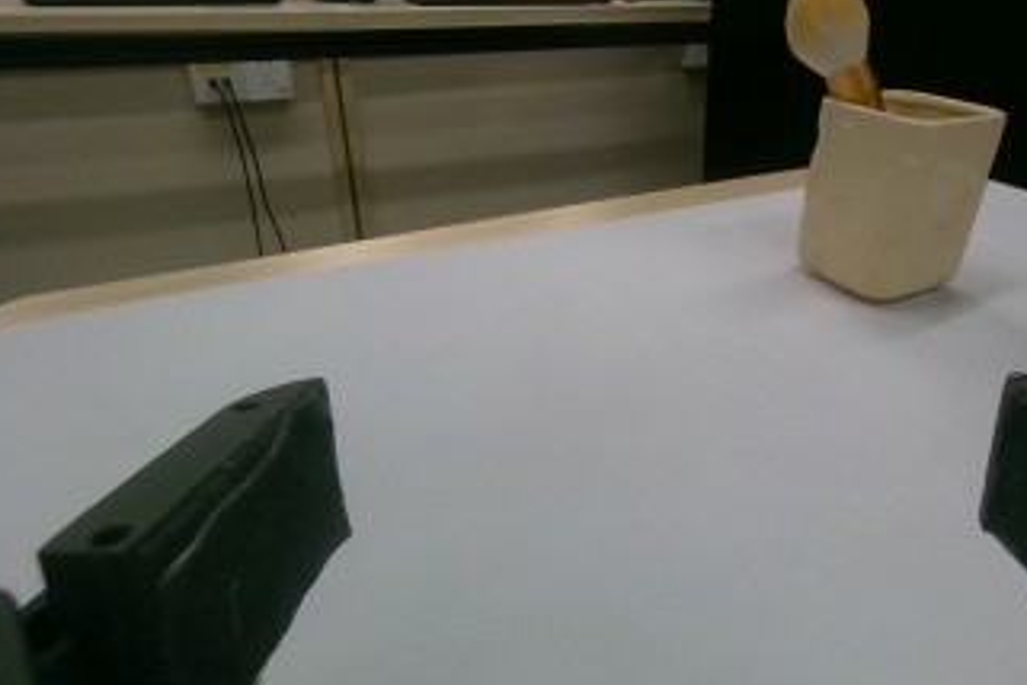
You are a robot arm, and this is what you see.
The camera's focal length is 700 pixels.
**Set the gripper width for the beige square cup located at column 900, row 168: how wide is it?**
9.9 cm.

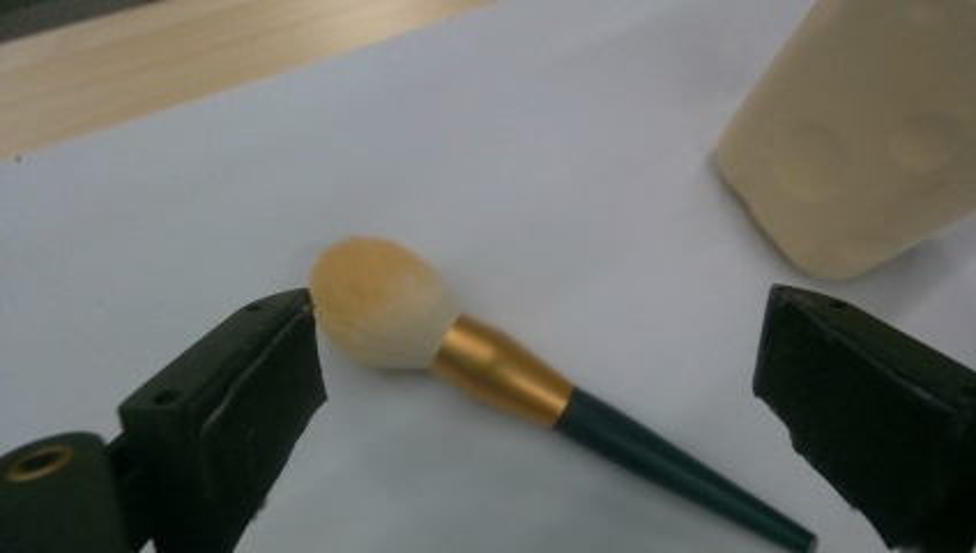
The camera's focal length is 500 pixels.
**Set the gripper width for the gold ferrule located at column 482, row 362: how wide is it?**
2.2 cm.

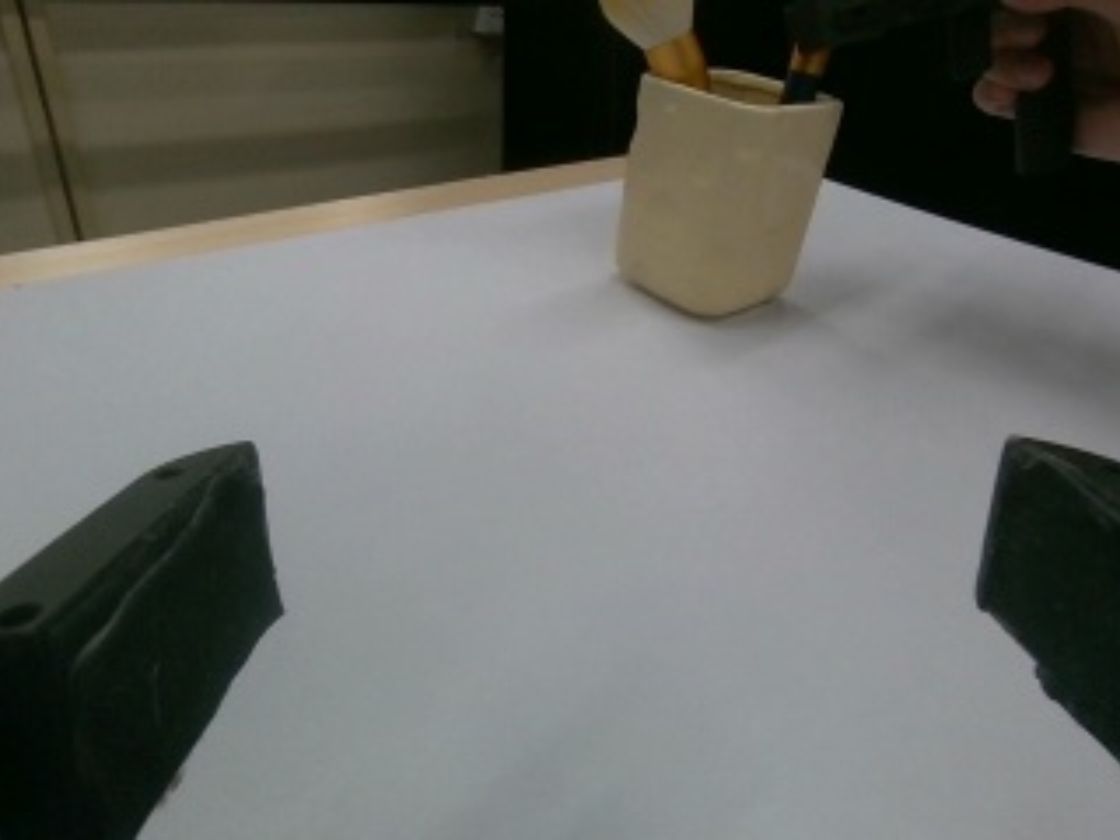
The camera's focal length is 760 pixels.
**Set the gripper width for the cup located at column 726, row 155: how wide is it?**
9.8 cm.

